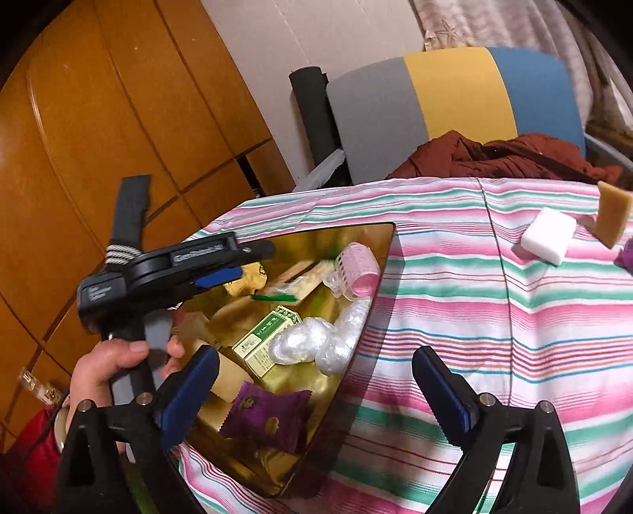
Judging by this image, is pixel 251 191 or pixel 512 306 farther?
pixel 251 191

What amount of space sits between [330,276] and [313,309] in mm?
43

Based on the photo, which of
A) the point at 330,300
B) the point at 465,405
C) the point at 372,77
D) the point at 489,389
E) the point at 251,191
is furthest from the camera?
the point at 251,191

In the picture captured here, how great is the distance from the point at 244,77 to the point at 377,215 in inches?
54.56

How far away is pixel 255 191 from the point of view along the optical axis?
1.191 m

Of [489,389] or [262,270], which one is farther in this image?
[262,270]

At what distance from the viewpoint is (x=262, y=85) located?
1.072 metres

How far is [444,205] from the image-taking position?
327mm

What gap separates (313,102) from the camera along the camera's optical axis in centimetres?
94.7

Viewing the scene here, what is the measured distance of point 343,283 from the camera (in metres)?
0.254

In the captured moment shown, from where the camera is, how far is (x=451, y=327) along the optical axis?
18.4cm

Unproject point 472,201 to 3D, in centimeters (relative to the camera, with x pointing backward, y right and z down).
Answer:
(-30.3, 24.1, -11.5)

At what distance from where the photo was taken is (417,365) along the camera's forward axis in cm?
10.3

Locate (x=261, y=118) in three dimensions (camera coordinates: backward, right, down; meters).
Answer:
(-1.217, -0.320, -0.957)

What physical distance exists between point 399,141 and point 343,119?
0.857 feet

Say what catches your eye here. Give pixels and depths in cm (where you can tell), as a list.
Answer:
- purple sachet [269,411]: 15.5 cm
- green box [265,336]: 22.4 cm
- gold tin [356,233]: 28.8 cm
- rust garment [514,158]
- white block [548,235]
- pink hair roller [358,269]: 24.5 cm

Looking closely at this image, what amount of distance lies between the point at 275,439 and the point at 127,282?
5.62 inches

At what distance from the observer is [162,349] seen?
146 mm
